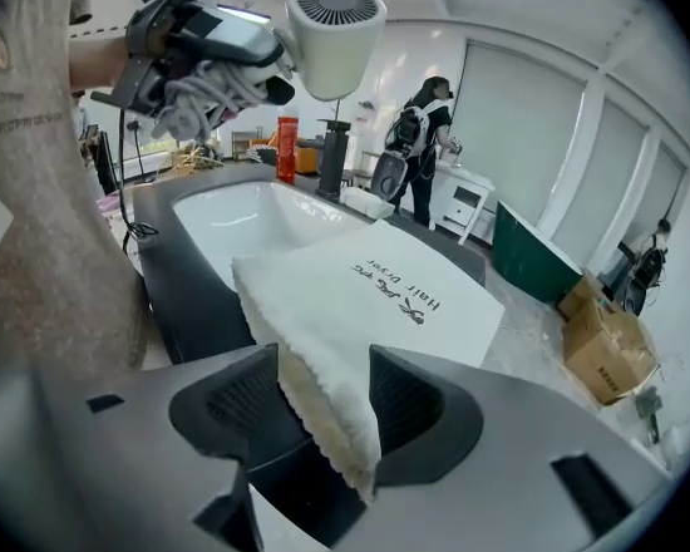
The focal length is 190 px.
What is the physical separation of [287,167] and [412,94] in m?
2.722

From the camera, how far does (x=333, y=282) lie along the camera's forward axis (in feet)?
0.700

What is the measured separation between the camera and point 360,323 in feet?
0.585

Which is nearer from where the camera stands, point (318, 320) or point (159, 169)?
point (318, 320)

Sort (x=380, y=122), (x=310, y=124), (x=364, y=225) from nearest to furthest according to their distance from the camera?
(x=364, y=225)
(x=380, y=122)
(x=310, y=124)

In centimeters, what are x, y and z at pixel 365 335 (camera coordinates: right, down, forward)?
(1.9, 5.3, 16.8)

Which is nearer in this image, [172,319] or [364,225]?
[172,319]

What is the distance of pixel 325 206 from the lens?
0.431 m

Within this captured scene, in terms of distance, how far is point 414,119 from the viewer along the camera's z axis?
1.105 metres

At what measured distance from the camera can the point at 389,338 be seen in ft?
0.566

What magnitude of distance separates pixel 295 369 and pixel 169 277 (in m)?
0.198

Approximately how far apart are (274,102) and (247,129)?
5.189 m

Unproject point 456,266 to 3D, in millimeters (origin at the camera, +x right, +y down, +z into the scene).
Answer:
(186, -13, 299)

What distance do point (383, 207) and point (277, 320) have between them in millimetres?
332

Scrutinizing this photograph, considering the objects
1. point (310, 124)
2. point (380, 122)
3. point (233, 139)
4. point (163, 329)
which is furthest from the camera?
point (233, 139)

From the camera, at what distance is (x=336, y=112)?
2.027 meters

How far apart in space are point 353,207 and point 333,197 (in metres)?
0.072

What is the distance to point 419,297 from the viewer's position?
0.736 ft

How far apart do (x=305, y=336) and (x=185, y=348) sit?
11.6cm

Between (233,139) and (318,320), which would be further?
(233,139)

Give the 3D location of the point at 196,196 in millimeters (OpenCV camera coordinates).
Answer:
(-363, -190, 356)

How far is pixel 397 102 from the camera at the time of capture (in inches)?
78.51

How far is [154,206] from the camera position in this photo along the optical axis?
0.286 m
